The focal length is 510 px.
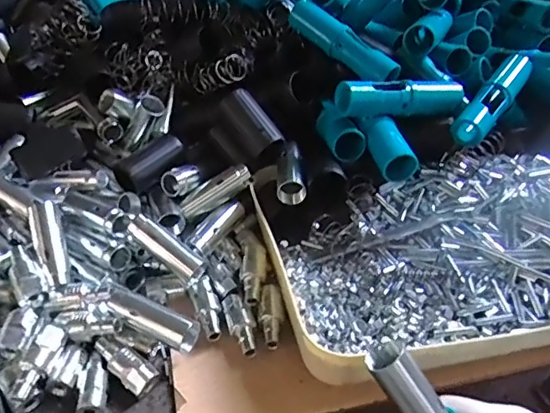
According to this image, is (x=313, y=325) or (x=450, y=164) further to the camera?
(x=450, y=164)

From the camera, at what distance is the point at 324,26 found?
48.4cm

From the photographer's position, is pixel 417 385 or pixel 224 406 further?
pixel 224 406

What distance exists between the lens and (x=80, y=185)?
0.476 meters

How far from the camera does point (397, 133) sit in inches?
17.26

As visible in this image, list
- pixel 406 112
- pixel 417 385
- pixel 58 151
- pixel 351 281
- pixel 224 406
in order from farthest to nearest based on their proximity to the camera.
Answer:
pixel 58 151, pixel 406 112, pixel 351 281, pixel 224 406, pixel 417 385

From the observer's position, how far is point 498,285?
37.9 cm

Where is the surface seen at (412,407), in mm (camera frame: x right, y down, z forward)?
(77, 113, 289)

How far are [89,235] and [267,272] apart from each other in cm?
15.6

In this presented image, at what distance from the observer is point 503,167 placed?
1.500ft

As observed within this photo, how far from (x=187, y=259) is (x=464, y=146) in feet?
0.873

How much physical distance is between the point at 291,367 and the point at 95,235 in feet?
0.644

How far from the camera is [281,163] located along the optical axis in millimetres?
467

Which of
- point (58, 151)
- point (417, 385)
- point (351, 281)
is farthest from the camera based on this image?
point (58, 151)

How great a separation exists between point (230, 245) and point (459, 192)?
0.676 ft

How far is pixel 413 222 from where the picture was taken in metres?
0.439

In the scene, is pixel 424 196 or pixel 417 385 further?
pixel 424 196

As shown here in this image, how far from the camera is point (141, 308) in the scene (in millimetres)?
380

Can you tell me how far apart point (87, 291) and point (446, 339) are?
0.872 feet

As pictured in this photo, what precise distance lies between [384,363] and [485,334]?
0.363 ft

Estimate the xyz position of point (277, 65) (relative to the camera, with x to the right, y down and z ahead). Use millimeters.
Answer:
(2, -137, 499)

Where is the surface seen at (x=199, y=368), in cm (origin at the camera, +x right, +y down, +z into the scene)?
(-5.6, 12.0, 38.2)

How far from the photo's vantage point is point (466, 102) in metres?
0.489
